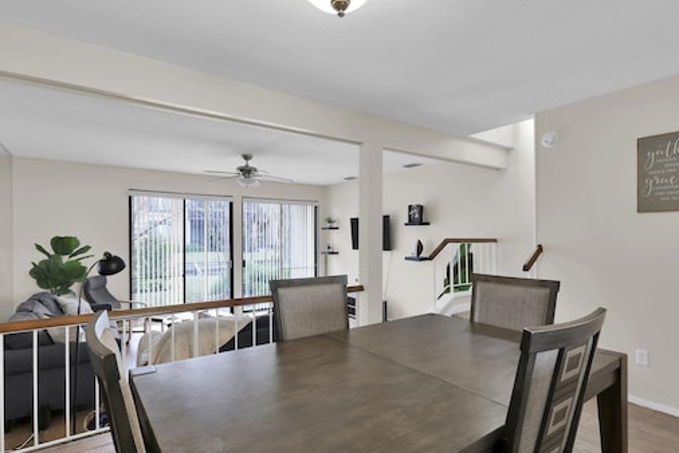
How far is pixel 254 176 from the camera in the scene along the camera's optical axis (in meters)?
4.70

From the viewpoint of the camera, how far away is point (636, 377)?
2.89 meters

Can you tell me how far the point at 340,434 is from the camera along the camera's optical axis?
983 mm

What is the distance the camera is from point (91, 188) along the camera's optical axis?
205 inches

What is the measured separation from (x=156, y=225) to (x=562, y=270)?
544 cm

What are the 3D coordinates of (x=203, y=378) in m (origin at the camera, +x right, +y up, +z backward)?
(-0.49, -0.55, -1.33)

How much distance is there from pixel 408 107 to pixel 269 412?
2.68 m

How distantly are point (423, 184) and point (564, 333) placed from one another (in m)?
4.79

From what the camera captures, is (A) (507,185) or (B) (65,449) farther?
(A) (507,185)

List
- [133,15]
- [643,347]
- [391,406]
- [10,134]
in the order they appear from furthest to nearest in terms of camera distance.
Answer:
[10,134], [643,347], [133,15], [391,406]

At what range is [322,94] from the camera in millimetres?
2802

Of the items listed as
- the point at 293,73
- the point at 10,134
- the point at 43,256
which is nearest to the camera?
the point at 293,73

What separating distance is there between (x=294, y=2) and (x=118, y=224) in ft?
16.1

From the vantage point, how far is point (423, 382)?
4.40 feet

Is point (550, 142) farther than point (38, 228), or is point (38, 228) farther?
point (38, 228)

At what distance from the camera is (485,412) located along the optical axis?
113cm

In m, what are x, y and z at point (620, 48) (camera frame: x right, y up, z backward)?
(1.63, 1.04, -2.27)

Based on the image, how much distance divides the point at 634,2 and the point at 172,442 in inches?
99.6

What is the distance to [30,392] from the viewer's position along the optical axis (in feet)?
9.11

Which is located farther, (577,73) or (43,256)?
(43,256)

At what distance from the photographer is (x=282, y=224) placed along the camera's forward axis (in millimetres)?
7227

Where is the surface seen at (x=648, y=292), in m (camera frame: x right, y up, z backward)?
(2.22, -0.48, -2.83)

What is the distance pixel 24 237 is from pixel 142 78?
4.07 m
